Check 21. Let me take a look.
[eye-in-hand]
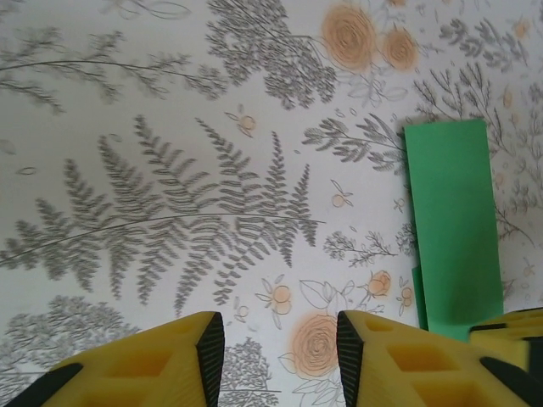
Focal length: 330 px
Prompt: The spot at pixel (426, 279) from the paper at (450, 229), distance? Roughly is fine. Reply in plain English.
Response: The distance from the spot at pixel (426, 279) to the paper at (450, 229) is 4 cm.

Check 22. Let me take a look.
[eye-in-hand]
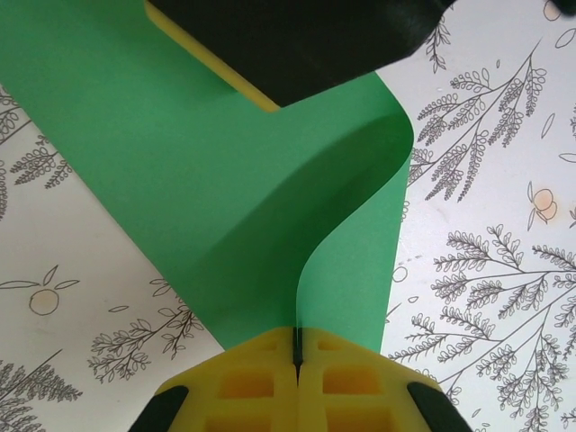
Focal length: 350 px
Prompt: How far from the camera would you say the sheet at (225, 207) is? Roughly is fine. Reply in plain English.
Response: The camera sees the sheet at (225, 207) at a depth of 11 cm.

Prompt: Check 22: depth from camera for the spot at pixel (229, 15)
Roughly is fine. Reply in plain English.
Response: From the lens, the spot at pixel (229, 15) is about 6 cm away.

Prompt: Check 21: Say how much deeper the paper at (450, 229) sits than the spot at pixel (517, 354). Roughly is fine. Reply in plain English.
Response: Relative to the spot at pixel (517, 354), the paper at (450, 229) is further back by 6 cm.

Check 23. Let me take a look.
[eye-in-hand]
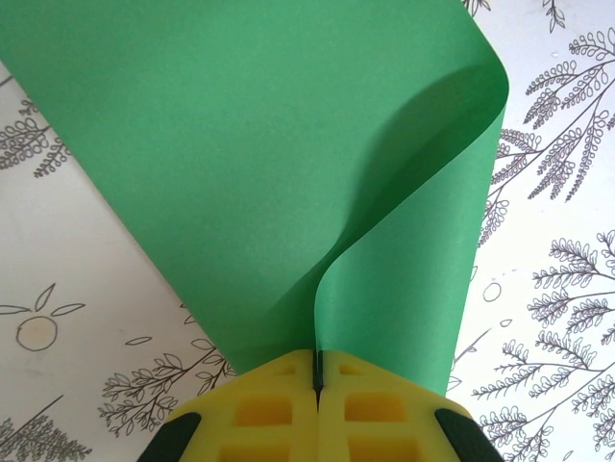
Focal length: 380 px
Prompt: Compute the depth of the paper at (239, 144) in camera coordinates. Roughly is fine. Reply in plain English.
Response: From the lens, the paper at (239, 144) is about 9 cm away.

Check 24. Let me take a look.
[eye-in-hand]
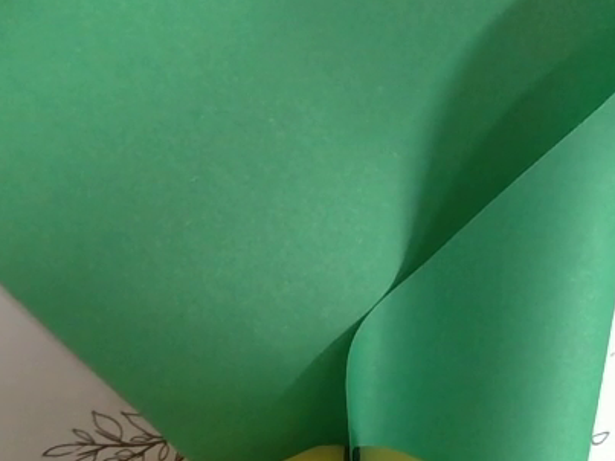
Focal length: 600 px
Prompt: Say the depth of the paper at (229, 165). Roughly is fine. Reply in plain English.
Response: Seen from the camera, the paper at (229, 165) lies at a depth of 8 cm.

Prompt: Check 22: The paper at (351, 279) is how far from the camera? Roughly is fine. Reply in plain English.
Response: The distance between the lens and the paper at (351, 279) is 12 cm.

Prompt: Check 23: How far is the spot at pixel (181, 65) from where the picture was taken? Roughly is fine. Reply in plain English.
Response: The camera is separated from the spot at pixel (181, 65) by 8 cm.

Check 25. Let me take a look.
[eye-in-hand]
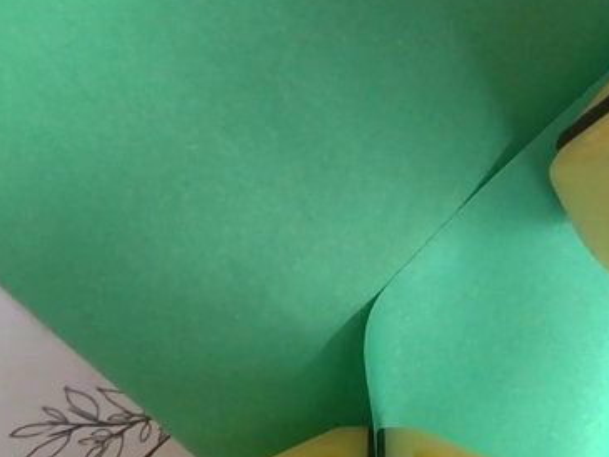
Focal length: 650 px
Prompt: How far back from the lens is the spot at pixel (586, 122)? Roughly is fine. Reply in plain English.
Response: Relative to the camera, the spot at pixel (586, 122) sits at a depth of 8 cm.

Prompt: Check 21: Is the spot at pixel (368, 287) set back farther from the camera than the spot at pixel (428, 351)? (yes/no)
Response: yes

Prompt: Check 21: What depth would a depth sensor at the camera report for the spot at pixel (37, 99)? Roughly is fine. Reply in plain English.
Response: The depth of the spot at pixel (37, 99) is 14 cm.

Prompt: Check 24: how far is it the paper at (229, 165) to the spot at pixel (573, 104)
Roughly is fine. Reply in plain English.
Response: The vector from the paper at (229, 165) to the spot at pixel (573, 104) has a length of 6 cm.

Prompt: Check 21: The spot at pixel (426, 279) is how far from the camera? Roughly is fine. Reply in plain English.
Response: From where the picture was taken, the spot at pixel (426, 279) is about 23 cm away.

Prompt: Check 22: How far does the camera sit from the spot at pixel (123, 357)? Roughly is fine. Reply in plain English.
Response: The spot at pixel (123, 357) has a depth from the camera of 11 cm.

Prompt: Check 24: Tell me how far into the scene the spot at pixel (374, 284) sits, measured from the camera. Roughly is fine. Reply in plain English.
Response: Looking through the camera, the spot at pixel (374, 284) is about 9 cm away.

